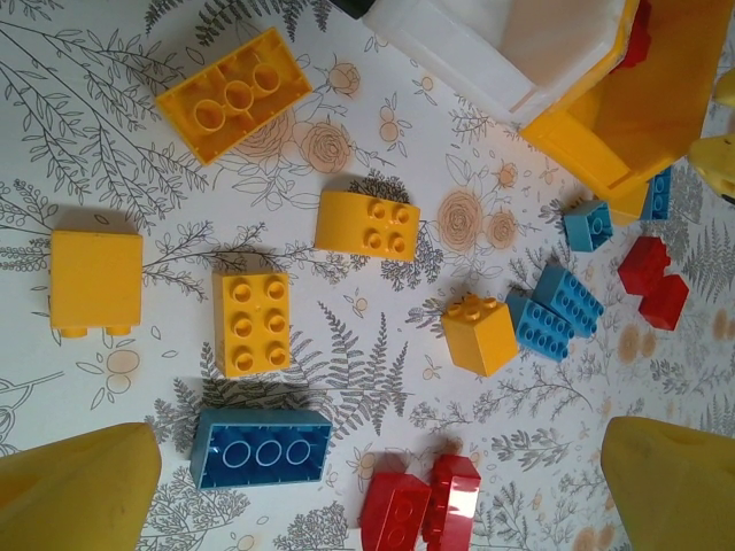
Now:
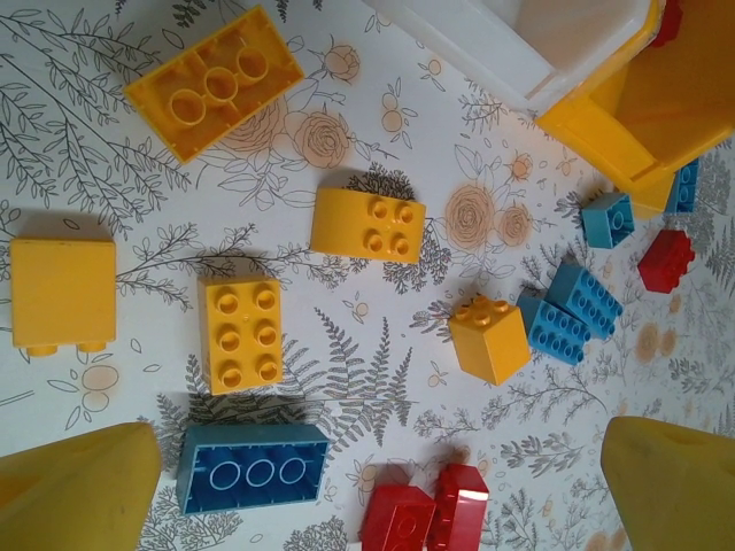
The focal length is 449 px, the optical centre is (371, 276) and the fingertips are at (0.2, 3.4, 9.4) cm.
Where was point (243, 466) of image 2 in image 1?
[253, 446]
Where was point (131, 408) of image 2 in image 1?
[150, 390]
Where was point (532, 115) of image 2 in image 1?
[516, 127]
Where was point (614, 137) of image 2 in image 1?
[592, 148]
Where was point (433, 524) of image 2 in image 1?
[428, 509]
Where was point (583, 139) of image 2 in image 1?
[564, 150]
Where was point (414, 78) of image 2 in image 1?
[408, 93]
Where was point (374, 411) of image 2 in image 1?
[373, 401]
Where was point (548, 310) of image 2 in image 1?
[534, 308]
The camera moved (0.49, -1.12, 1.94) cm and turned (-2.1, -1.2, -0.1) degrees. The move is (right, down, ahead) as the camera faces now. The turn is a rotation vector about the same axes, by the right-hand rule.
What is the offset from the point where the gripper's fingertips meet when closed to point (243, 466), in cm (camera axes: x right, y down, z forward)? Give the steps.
Same point in image 1: (253, 446)
Lens distortion: small
With the camera's turn undone = (253, 446) rotated by (2.1, 1.2, 0.1) degrees = (264, 426)
Disparity in y = 426 - 466 = -40 px
Pixels from centre = 426 - 276 = 150 px
Depth = (focal length * move down - pixels from centre * move ahead) / disparity = (449 * (-1.12) - 150 * 1.94) / (-40) = (-502.88 - 291) / (-40) = -793.88 / (-40) = 19.8 cm
Right of the camera = (x - centre x) * depth / focal length = (243 - 371) * 19.8 / 449 = -5.6 cm
Down from the camera = (y - centre y) * depth / focal length = (466 - 276) * 19.8 / 449 = 8.4 cm
Offset = (right, down, depth) - fingertips = (-5.6, 8.4, 19.8) - (0.2, 3.4, 9.4) = (-5.8, 5.0, 10.4) cm
If I closed now, would that point be between the fingertips? no
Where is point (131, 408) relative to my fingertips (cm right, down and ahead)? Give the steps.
Same point in image 1: (150, 390)
Lens distortion: small
With the camera's turn undone = (150, 390) rotated by (2.1, 1.2, 0.1) degrees = (163, 371)
Disparity in y = 371 - 408 = -37 px
Pixels from centre = 371 - 276 = 95 px
Depth = (focal length * move down - pixels from centre * move ahead) / disparity = (449 * (-1.12) - 95 * 1.94) / (-37) = (-502.88 - 184.3) / (-37) = -687.18 / (-37) = 18.6 cm
Right of the camera: about -10.1 cm
Down from the camera: about 5.5 cm
Offset = (right, down, depth) - fingertips = (-10.1, 5.5, 18.6) - (0.2, 3.4, 9.4) = (-10.3, 2.1, 9.2) cm
If I closed now, would that point be between the fingertips? no
